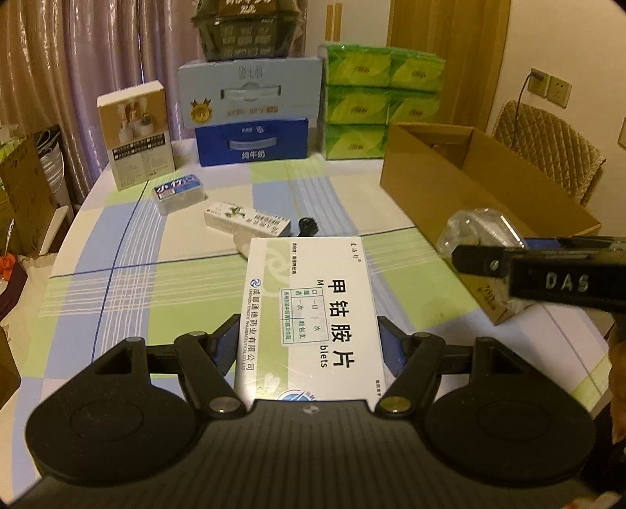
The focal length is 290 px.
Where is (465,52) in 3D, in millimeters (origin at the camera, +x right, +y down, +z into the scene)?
(510, -650, 698)

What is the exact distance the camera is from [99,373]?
64 mm

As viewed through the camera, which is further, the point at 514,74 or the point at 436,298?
the point at 514,74

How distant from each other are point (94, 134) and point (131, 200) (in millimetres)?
1205

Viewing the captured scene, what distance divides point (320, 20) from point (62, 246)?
124.6cm

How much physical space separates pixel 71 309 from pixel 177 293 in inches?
6.52

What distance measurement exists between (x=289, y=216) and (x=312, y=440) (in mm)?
417

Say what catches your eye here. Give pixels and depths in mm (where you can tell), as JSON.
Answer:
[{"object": "cardboard box", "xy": [470, 188], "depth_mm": 315}, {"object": "white medicine box", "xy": [308, 309], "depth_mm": 145}, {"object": "long white box", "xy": [246, 219], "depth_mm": 401}, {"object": "clear case", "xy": [481, 231]}, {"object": "small blue-topped box", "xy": [179, 193], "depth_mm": 443}, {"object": "beige box", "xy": [136, 133], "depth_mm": 452}]

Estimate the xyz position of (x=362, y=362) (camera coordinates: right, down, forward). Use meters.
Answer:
(0.024, 0.052, 0.127)

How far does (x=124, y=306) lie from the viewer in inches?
12.07

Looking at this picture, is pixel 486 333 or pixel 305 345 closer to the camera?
pixel 305 345

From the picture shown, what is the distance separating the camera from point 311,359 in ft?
0.42

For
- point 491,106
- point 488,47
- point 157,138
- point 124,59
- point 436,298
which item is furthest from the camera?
point 124,59

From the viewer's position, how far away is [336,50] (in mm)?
456

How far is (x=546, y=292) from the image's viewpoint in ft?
0.31

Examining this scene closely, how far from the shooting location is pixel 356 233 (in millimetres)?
435

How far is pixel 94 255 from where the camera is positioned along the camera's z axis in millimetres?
364

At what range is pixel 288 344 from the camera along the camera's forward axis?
0.434ft
